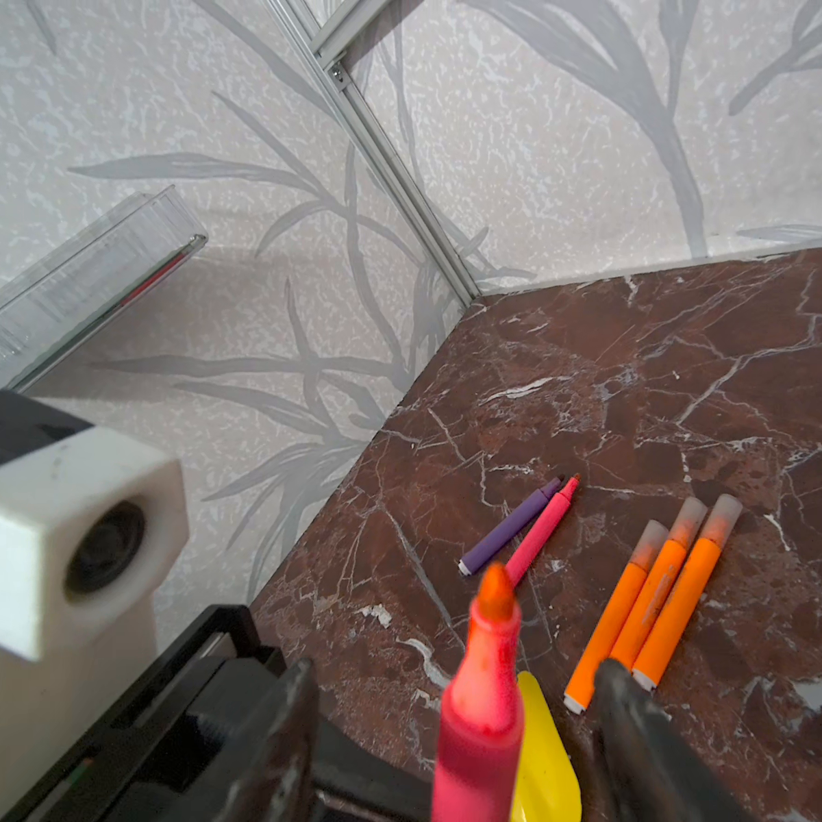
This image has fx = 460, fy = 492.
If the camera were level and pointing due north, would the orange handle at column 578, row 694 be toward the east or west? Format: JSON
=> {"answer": "east"}
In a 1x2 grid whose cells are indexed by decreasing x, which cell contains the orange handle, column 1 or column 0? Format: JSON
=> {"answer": "column 0"}
